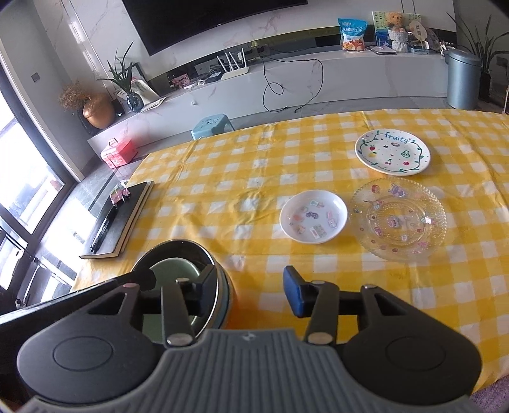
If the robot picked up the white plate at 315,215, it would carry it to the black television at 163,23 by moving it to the left in the frame.
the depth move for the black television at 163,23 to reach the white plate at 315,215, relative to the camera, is closer
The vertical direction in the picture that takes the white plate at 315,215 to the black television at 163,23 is up.
